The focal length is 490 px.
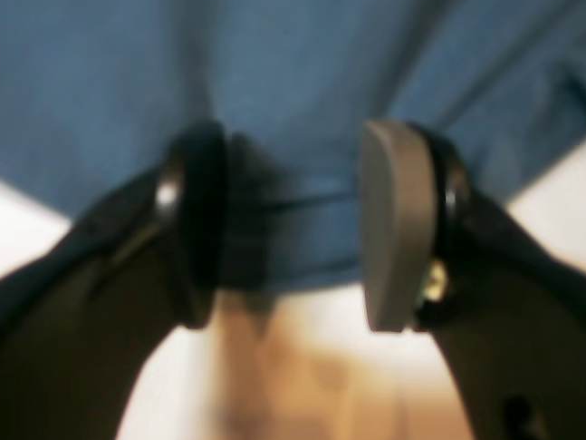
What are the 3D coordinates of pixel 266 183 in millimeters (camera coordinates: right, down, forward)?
(-7, -10, 131)

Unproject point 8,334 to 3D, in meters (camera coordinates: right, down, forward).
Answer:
(-0.034, 0.014, 0.060)

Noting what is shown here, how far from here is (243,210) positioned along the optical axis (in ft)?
0.427

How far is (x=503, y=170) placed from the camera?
0.132 m

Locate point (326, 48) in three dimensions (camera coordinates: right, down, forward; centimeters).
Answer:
(0.9, -4.7, 13.2)

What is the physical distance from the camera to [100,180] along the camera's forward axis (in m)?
0.137

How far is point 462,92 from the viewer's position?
5.26 inches

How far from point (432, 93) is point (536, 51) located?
3.1 centimetres

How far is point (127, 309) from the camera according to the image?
0.275 feet

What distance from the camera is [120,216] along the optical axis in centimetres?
8.3

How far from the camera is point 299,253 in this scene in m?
0.128

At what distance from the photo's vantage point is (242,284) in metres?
0.130

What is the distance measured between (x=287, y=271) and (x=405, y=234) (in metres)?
0.052

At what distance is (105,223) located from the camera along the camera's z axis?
82 millimetres
